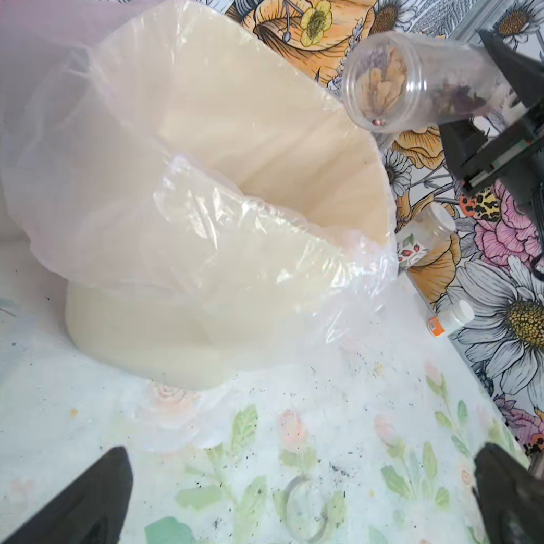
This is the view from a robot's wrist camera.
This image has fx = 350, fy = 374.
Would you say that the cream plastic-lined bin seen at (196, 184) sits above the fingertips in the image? Yes.
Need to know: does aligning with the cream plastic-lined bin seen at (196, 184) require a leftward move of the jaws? Yes.
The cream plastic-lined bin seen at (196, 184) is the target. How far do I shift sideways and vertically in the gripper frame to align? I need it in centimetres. Left: 5.5 cm and up: 4.5 cm.
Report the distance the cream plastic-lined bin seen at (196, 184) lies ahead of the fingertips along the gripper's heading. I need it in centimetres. Approx. 10.8 cm.
